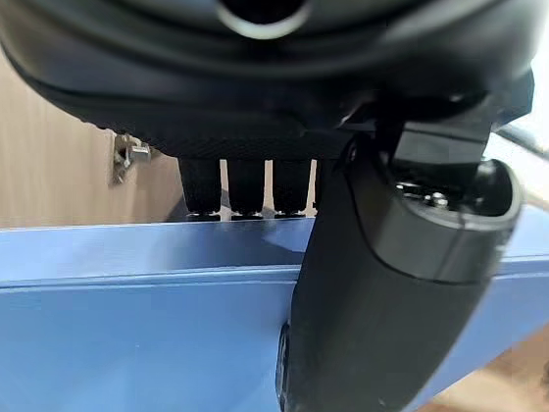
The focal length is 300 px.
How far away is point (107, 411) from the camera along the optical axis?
0.417 ft

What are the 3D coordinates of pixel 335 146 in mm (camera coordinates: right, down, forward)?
(17, -16, 82)

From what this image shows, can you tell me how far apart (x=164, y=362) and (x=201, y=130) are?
90mm

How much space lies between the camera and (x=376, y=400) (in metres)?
0.080

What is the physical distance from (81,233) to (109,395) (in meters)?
0.070

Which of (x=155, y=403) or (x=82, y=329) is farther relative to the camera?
(x=155, y=403)

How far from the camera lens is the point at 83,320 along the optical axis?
9.3 centimetres

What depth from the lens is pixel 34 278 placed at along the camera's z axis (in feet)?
0.282

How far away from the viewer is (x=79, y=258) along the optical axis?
0.092m

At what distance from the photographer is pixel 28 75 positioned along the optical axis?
5.1cm

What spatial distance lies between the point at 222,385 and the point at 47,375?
6.5 cm

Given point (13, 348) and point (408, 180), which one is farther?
point (13, 348)

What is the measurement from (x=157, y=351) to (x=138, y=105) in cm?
8.8

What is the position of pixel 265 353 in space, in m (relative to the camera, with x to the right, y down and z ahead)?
(-0.004, 0.055, 0.109)

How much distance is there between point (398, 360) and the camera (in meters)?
0.071

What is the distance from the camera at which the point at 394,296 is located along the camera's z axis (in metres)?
0.061

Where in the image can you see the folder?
(95, 329)
